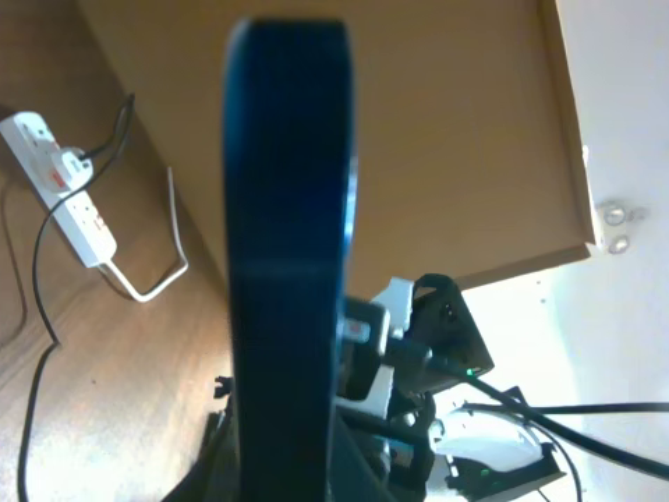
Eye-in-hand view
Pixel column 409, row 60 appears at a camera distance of 85 cm.
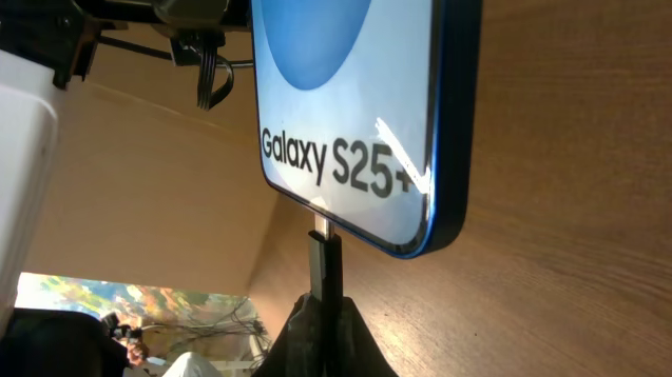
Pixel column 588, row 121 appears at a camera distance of 32 cm.
